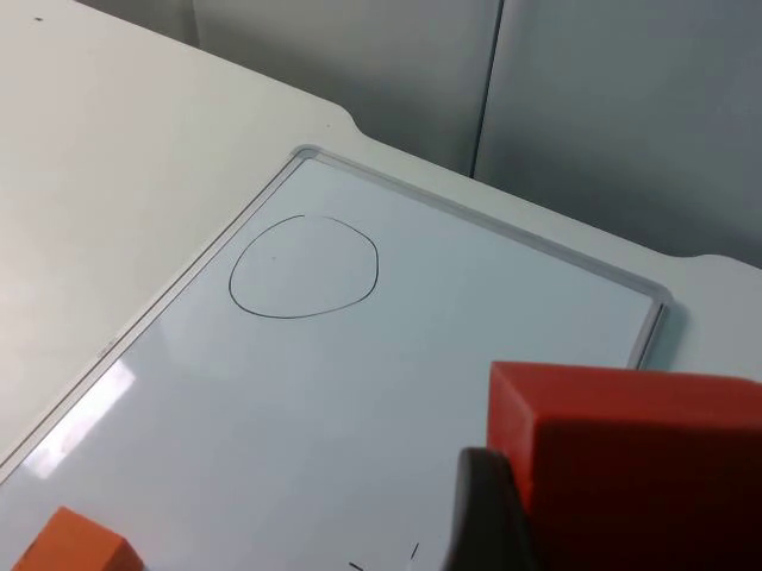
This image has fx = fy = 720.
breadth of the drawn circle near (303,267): 13.0 centimeters
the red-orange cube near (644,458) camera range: 9.5 centimeters
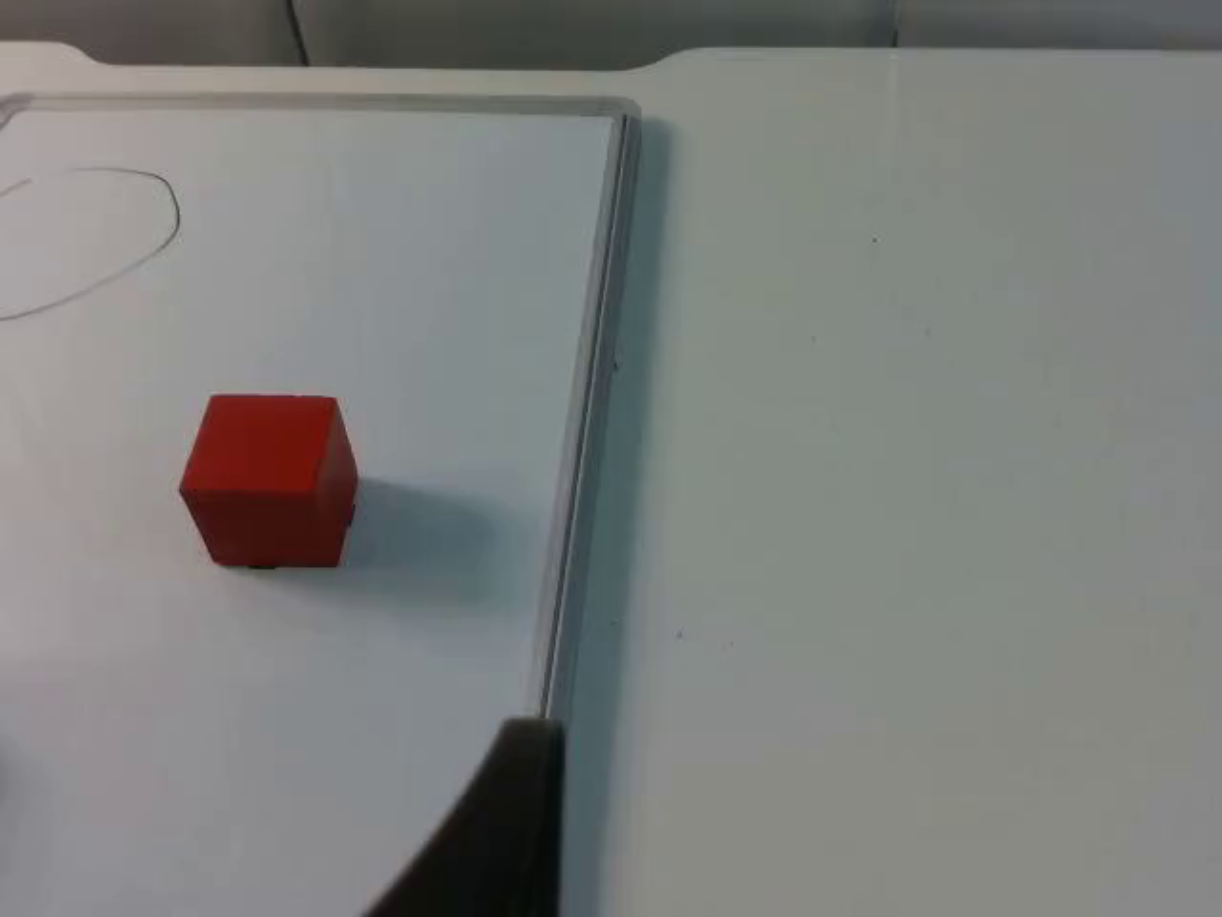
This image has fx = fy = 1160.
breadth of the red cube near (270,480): 7.2 centimeters
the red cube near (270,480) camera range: 43.2 centimeters
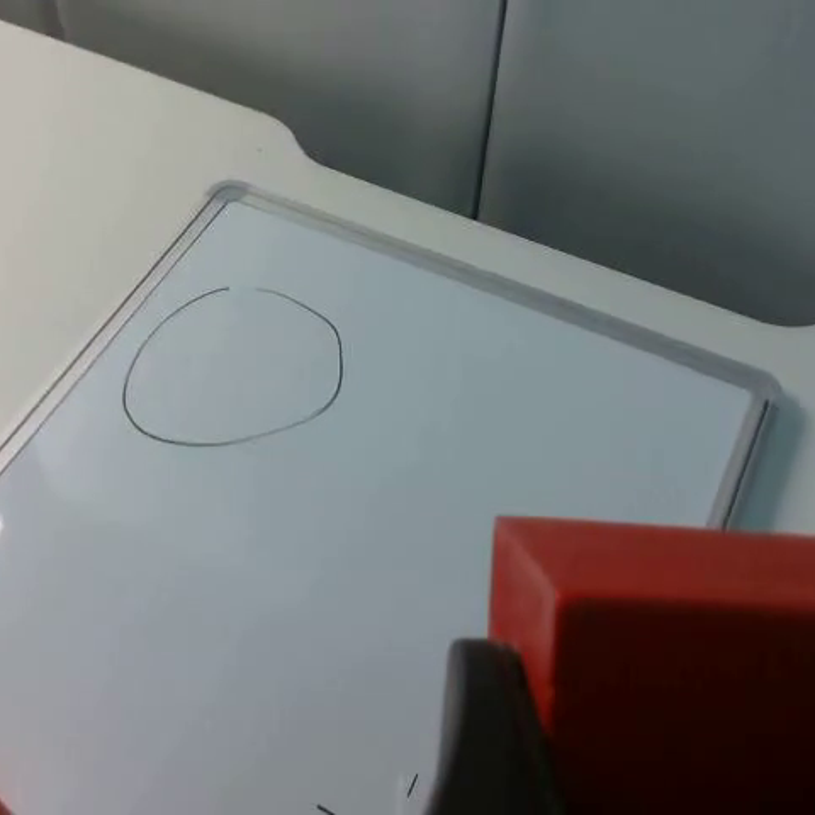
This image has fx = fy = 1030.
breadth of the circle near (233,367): 13.0 centimeters
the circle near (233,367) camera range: 62.8 centimeters
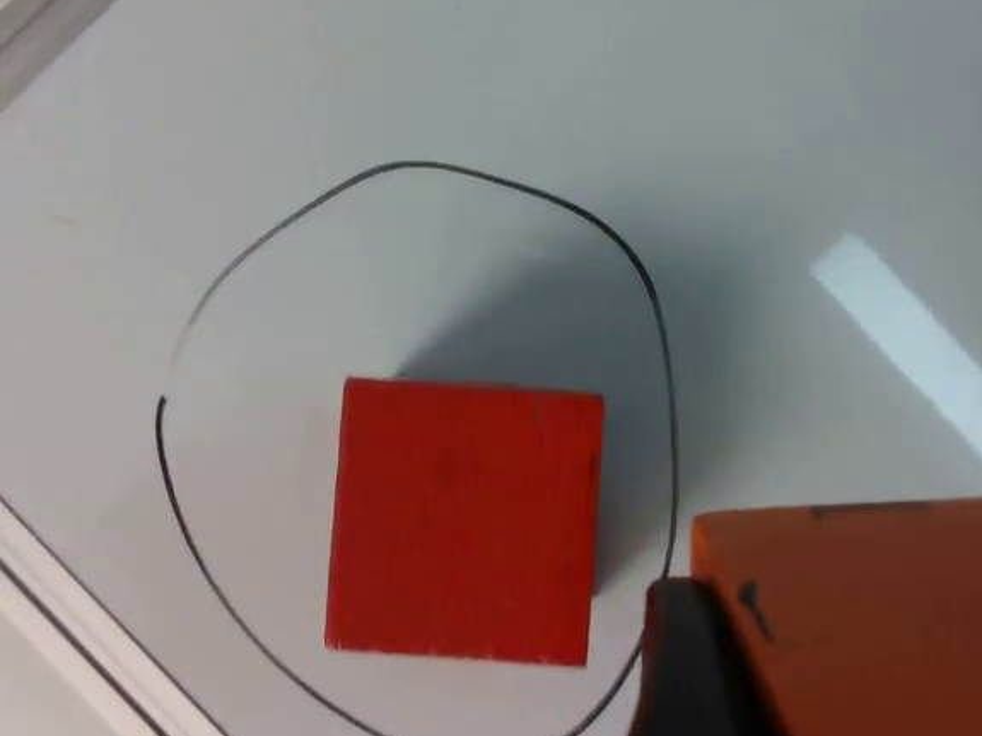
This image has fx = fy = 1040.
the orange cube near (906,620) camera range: 11.1 centimeters
